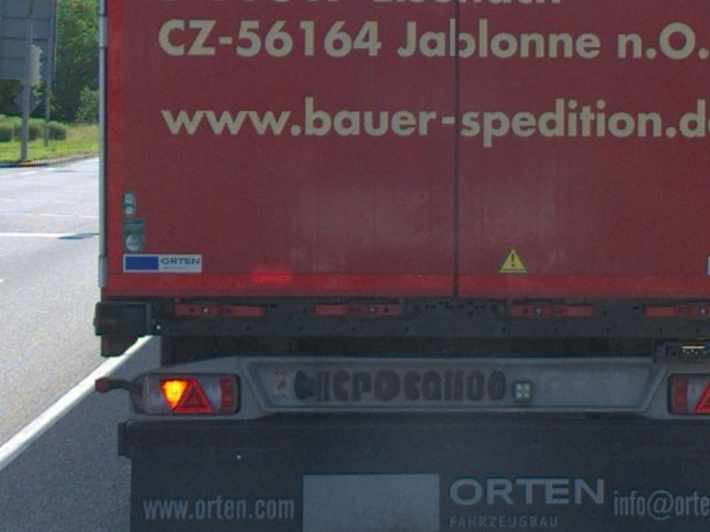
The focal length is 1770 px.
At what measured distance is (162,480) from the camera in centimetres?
646

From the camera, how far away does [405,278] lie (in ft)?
20.8

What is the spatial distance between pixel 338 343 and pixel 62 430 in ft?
5.20

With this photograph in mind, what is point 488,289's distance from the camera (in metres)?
6.29

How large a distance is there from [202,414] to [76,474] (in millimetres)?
1675

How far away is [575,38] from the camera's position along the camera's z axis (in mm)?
6331

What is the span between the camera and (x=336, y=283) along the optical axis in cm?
629

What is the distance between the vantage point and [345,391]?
653 centimetres

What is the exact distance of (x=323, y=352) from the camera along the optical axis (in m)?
6.94

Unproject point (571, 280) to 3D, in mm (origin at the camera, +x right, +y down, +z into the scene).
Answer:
(771, 49, 6310)

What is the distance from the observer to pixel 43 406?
992cm

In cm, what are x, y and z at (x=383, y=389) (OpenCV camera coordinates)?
(10, 43, 655)

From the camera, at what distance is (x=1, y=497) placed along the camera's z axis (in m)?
7.54

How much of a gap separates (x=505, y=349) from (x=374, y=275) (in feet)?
10.3

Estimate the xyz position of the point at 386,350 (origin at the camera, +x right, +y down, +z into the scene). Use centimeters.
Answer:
(15, 38, 854)

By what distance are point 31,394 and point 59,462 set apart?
6.80 feet
